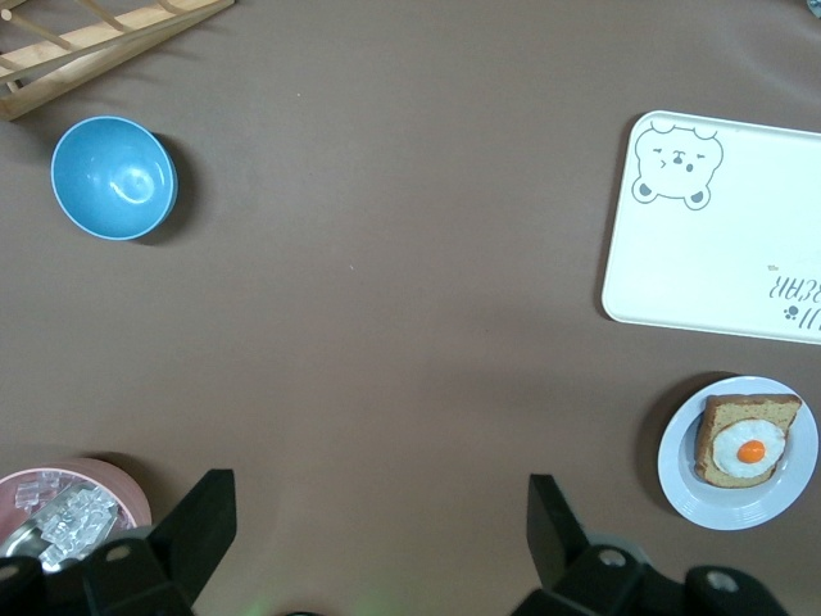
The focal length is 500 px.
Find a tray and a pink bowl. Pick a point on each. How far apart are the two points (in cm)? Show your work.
Tray: pixel (716, 247), depth ≈ 64.5 cm
Pink bowl: pixel (90, 469), depth ≈ 59.9 cm
Offset across the image ≈ 83.6 cm
Depth offset = 64.5 - 59.9 = 4.6 cm
Distance = √(offset across the image² + depth offset²) = √(83.6² + 4.6²) = 83.7 cm
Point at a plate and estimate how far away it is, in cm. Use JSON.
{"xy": [708, 506], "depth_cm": 68.1}
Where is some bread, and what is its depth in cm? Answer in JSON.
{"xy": [776, 410], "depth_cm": 63.3}
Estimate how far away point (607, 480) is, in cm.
69.4
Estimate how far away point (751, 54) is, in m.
0.611
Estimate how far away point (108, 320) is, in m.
0.628
